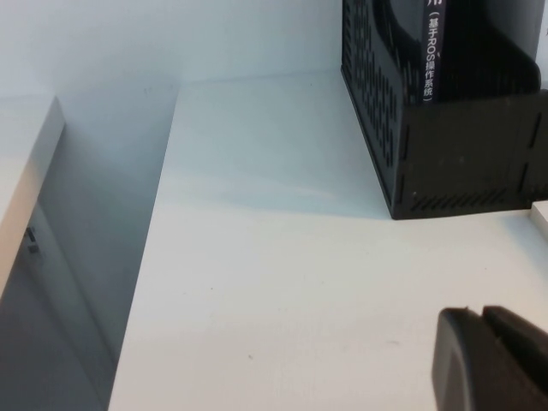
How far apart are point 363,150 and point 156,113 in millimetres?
264

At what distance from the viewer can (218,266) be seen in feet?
1.09

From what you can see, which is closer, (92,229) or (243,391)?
(243,391)

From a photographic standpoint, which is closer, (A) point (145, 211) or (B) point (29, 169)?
(B) point (29, 169)

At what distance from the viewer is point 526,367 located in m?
0.09

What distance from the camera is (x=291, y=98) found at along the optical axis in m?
0.52

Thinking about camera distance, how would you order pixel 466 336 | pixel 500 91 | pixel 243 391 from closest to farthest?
pixel 466 336 < pixel 243 391 < pixel 500 91

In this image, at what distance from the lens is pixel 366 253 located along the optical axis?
1.084 feet

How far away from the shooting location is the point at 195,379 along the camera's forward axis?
26.8 centimetres

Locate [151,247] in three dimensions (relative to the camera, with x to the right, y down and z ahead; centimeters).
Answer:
(-8.3, 2.5, 35.8)

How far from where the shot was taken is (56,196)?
654 mm

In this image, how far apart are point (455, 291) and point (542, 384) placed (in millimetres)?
227

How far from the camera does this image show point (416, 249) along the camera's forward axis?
1.081ft

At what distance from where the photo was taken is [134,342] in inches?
11.56

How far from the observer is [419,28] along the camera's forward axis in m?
0.33

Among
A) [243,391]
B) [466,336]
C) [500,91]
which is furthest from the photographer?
[500,91]

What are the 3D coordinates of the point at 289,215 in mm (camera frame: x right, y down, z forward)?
(13, 2, 368)

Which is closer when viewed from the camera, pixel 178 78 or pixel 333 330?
pixel 333 330

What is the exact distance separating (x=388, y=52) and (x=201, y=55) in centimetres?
24.9

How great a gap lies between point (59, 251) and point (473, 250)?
0.52 meters

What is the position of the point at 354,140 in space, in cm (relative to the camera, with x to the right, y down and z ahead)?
(7.4, -6.3, 45.7)

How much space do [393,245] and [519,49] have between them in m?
0.18

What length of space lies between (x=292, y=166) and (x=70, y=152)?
31.9cm
